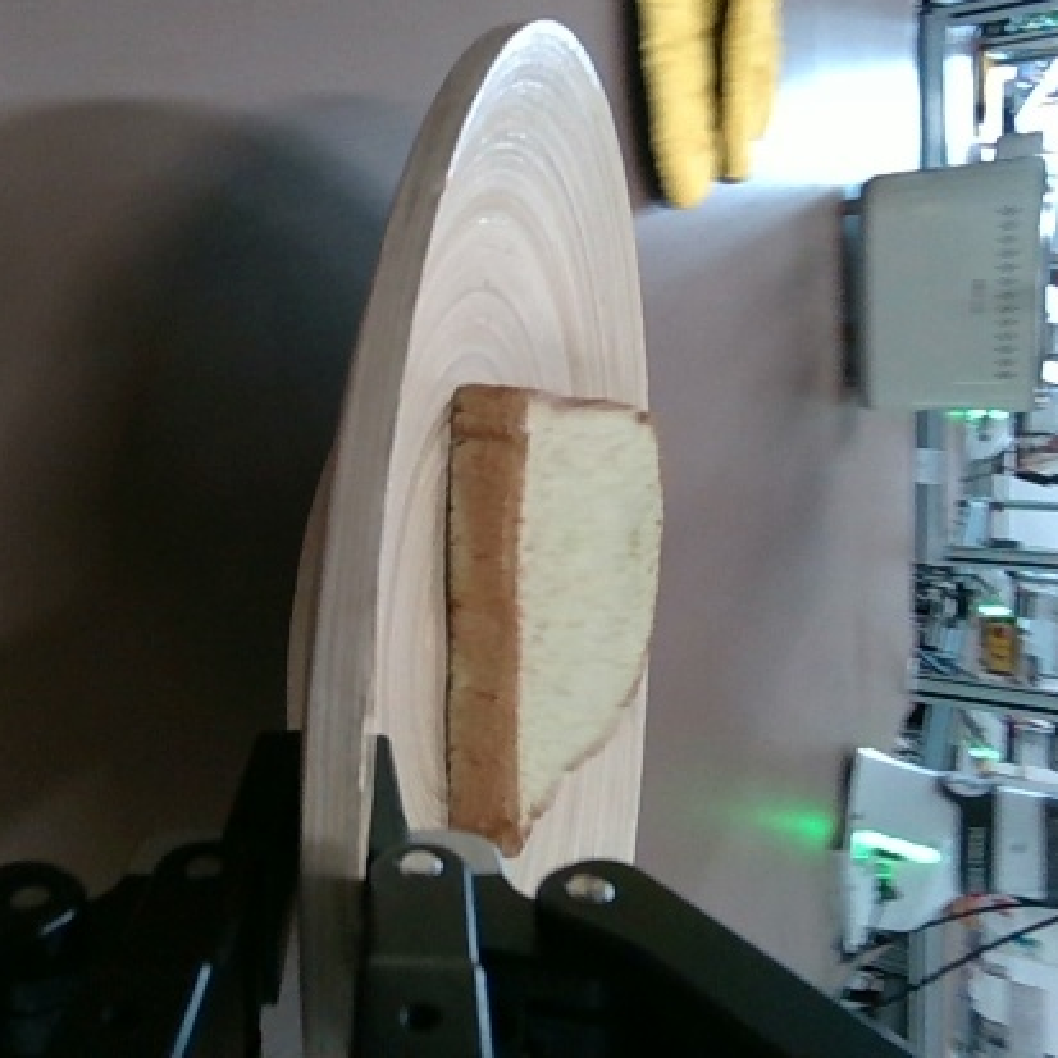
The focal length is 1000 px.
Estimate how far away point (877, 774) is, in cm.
108.6
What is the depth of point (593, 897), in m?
0.11
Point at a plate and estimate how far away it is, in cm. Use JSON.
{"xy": [534, 213], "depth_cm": 25.5}
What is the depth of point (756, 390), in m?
0.71
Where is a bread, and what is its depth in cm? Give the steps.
Pixel: (572, 572)
Opposite edges: (544, 814), (557, 397)
Size in pixels = √((557 - 544)² + (814 - 397)²) = 417 px
Actual size ≈ 10.8 cm
Depth = focal length · actual size / size in pixels = 1000 · 10.8 / 417 = 25.9 cm
